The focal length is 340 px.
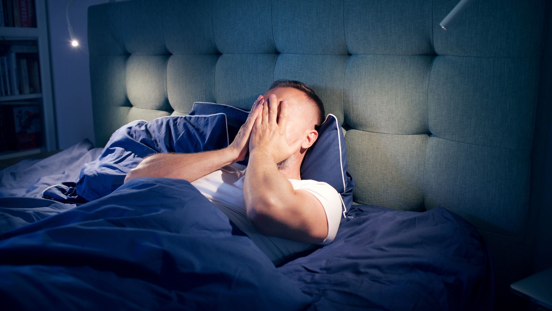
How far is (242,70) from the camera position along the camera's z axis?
1557 millimetres

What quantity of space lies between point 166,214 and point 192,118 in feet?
2.45

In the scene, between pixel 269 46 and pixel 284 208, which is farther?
pixel 269 46

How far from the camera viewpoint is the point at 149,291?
668 mm

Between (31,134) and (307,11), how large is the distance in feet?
7.60

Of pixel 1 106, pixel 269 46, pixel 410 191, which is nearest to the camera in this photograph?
pixel 410 191

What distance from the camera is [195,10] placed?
1703 millimetres

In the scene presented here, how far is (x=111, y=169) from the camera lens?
137 cm

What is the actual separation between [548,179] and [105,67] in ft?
7.58

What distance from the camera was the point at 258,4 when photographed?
1466 millimetres

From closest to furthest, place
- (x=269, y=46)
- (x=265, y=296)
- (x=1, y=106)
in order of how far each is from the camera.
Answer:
(x=265, y=296) < (x=269, y=46) < (x=1, y=106)

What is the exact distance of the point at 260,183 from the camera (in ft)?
3.34

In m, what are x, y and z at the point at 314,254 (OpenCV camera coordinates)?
(0.12, 0.29, 1.02)

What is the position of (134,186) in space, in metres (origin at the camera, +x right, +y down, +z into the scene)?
(-0.39, 0.09, 0.96)

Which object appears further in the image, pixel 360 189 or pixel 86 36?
pixel 86 36

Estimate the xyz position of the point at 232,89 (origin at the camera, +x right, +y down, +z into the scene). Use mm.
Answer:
(-202, -305, 1595)

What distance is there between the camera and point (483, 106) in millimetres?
991

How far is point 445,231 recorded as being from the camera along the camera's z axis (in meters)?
0.97

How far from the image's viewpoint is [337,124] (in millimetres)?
1267

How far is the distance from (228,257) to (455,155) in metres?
0.76

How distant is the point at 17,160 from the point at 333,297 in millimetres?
2506

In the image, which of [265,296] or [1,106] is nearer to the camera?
[265,296]

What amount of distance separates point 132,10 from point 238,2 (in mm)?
786
